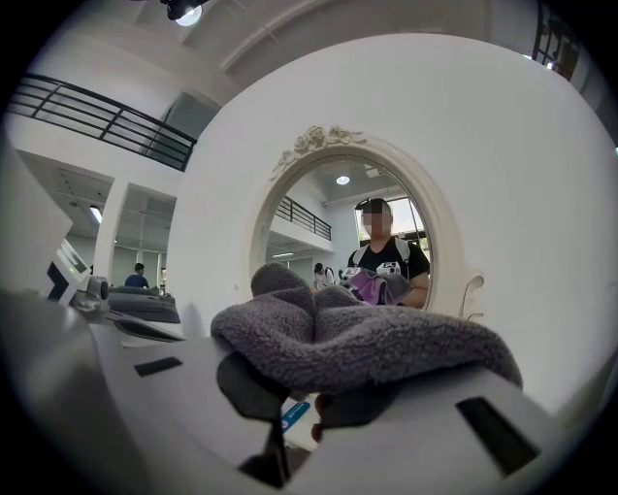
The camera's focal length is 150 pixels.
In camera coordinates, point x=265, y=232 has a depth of 474 millimetres.
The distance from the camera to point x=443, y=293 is 179 millimetres.
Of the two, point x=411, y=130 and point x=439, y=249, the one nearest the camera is point x=439, y=249.
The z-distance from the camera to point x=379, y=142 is 271 millimetres.
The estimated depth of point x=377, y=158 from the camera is 284 millimetres.
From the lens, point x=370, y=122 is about 287 millimetres away.
